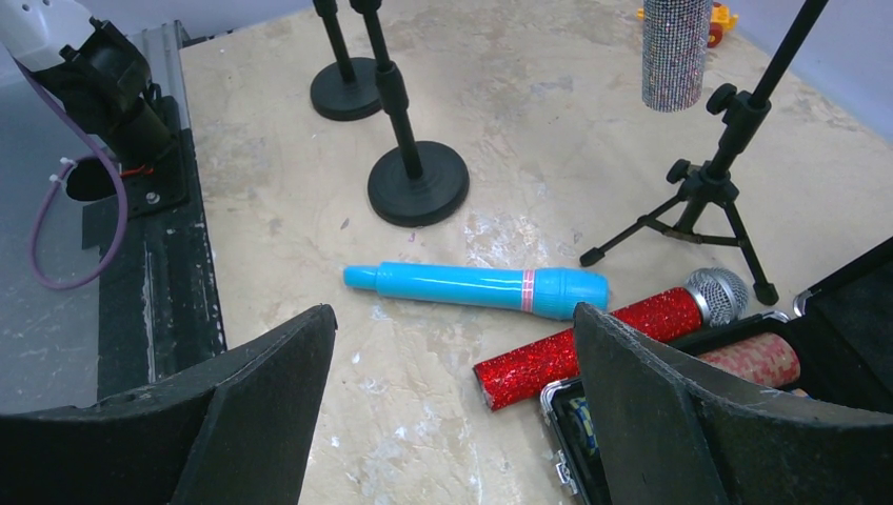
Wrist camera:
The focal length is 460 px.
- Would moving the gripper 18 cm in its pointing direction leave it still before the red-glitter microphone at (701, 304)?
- Nope
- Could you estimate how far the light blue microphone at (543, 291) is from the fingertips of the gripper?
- Roughly 24.2 cm
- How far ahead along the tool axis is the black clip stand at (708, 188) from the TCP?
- Roughly 20.2 cm
